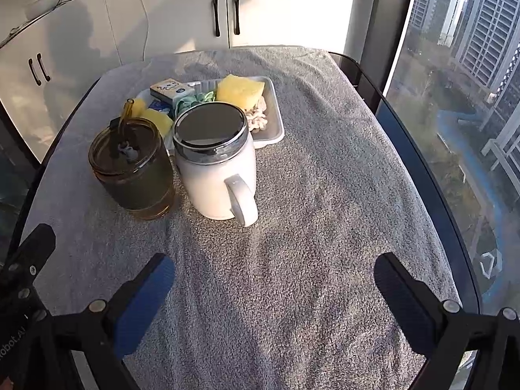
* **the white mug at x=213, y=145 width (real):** 3.1 inches.
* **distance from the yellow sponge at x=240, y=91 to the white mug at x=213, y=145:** 7.6 inches.
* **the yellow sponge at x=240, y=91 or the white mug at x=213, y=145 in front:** The white mug.
